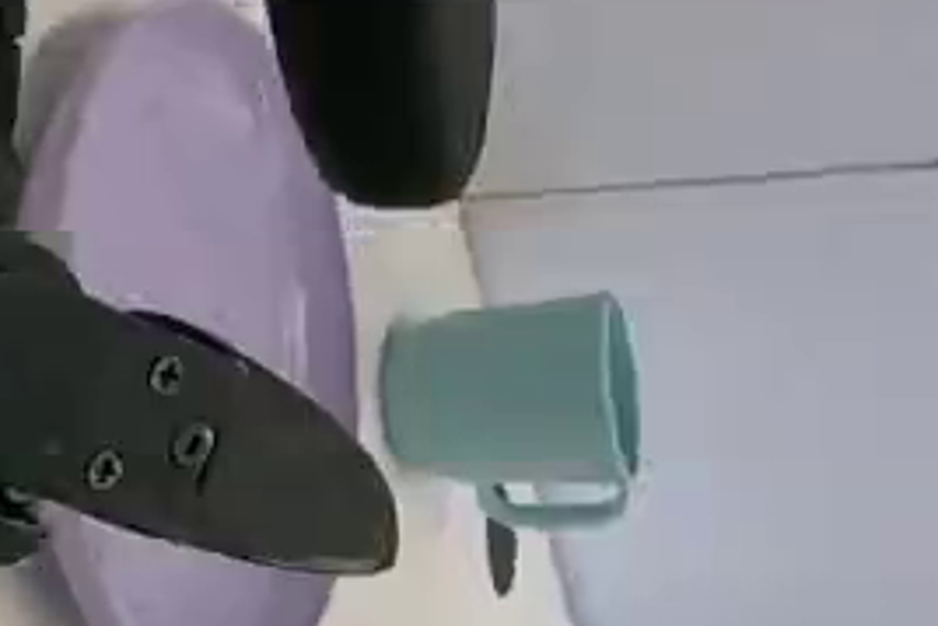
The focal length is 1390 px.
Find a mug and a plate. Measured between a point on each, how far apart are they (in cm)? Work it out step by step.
Mug: at (516, 389), depth ~ 57.9 cm
Plate: at (201, 155), depth ~ 45.5 cm
Gap across the image ~ 16.1 cm
Depth gap = 57.9 - 45.5 = 12.4 cm
Distance = sqrt(gap across the image**2 + depth gap**2) = sqrt(16.1**2 + 12.4**2) = 20.3 cm
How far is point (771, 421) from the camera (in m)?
0.754
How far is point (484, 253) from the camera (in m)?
0.767
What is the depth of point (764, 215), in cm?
68.9
